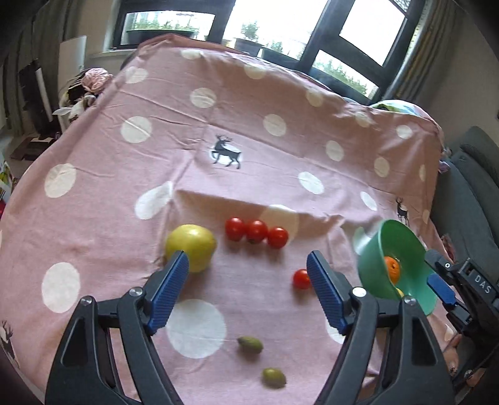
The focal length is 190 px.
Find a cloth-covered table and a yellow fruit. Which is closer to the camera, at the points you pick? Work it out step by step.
Cloth-covered table: pixel (218, 124), depth ≈ 39.8 cm
Yellow fruit: pixel (191, 245), depth ≈ 17.5 cm
Compare the depths: 17.5 < 39.8
Closer: yellow fruit
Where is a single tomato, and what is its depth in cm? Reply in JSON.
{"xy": [301, 278], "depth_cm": 22.1}
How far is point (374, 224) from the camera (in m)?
0.371
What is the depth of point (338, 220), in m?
0.300
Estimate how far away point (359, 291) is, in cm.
7.0
